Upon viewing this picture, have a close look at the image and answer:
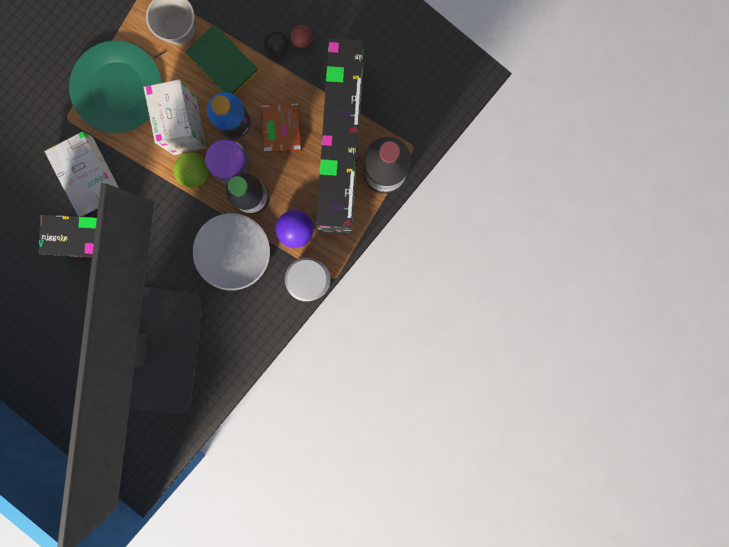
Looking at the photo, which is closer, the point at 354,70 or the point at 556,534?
the point at 354,70

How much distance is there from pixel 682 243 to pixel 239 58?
1.28 meters

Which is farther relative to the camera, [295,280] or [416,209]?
[416,209]

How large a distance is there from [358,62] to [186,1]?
347mm

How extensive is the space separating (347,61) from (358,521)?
4.277 ft

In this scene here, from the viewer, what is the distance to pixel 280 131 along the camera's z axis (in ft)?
5.88

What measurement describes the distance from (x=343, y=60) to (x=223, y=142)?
25.7 cm

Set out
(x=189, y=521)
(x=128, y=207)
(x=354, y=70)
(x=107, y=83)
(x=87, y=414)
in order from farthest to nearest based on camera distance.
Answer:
(x=189, y=521), (x=107, y=83), (x=354, y=70), (x=128, y=207), (x=87, y=414)

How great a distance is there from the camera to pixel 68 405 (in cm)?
181.9

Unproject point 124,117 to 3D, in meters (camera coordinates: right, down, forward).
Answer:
(-0.428, -0.279, 1.813)

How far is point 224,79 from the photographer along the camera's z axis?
1795mm

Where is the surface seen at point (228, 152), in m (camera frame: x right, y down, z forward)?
(-0.230, -0.205, 1.715)

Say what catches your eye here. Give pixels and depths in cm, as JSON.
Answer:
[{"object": "cup", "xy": [171, 21], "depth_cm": 181.9}]

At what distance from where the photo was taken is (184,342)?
1.81 meters

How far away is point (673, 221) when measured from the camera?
8.260 feet

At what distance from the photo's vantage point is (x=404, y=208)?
8.251 ft

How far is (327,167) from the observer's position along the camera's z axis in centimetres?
161.3

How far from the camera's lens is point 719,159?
2519mm
